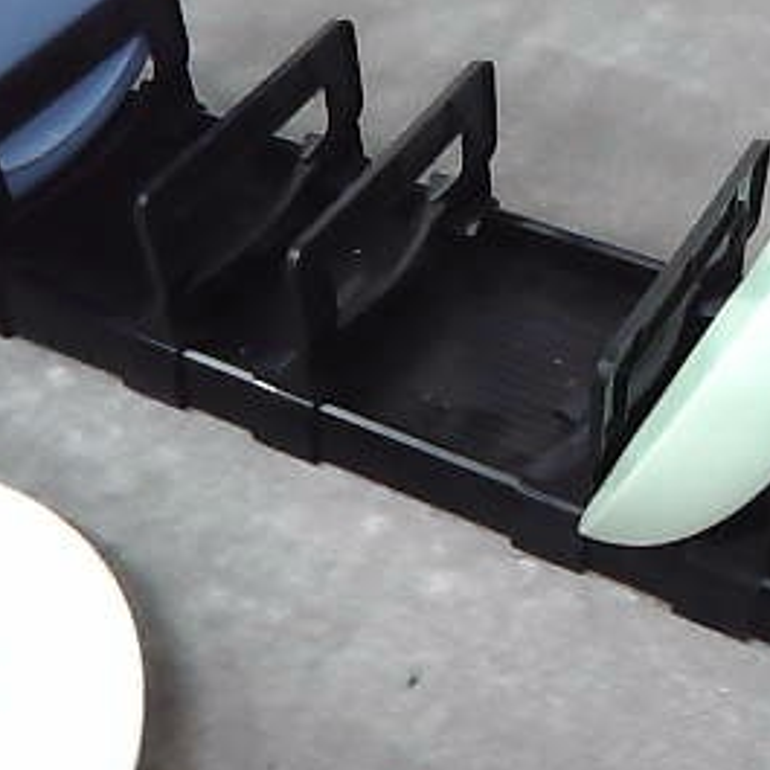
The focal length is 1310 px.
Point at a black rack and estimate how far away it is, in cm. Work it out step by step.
Pixel: (437, 341)
Edges: (327, 459), (490, 64)
Span in pixels = sqrt((490 - 327)^2 + (459 - 64)^2) = 427 px
Real span: about 13.0 cm
Distance from the camera = focal length * real span / span in pixels = 1310 * 13.0 / 427 = 39.9 cm
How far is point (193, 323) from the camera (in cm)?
40.9
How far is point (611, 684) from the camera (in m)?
0.353
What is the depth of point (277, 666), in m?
0.361
